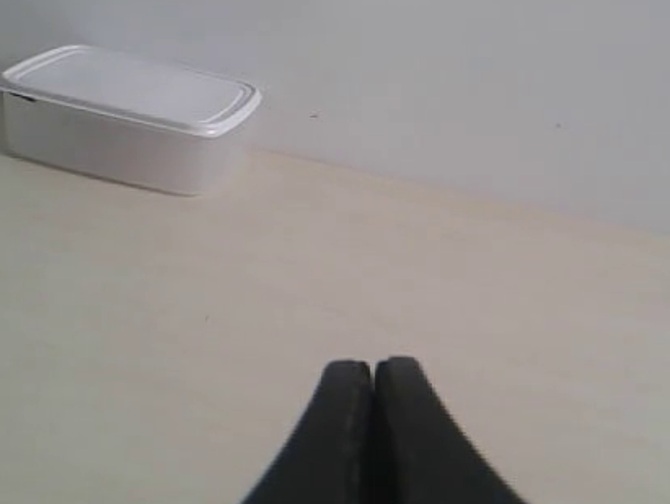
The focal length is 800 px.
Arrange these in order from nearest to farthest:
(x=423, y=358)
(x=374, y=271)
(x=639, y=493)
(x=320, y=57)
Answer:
(x=639, y=493) < (x=423, y=358) < (x=374, y=271) < (x=320, y=57)

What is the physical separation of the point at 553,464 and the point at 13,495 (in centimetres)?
26.8

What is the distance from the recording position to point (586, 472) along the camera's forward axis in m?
0.439

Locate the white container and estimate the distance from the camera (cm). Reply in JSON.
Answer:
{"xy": [127, 118], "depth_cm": 60.8}

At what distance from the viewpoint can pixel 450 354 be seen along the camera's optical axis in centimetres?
51.2

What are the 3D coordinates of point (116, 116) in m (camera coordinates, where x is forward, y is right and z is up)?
(0.609, -0.165, 0.103)

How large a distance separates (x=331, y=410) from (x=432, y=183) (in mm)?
650

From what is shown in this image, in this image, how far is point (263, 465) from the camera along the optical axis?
406 millimetres

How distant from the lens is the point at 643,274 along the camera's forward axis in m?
0.654

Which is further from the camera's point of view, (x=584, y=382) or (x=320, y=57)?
(x=320, y=57)

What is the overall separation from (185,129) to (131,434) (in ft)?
0.874

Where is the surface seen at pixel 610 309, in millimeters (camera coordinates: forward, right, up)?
(598, 205, -42)

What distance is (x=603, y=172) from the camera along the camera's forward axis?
0.710 meters

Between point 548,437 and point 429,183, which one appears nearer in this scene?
point 548,437

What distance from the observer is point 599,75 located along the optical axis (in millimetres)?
667

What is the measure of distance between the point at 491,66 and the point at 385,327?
0.275 metres

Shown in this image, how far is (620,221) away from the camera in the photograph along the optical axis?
2.397 feet

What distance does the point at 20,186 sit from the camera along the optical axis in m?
0.600
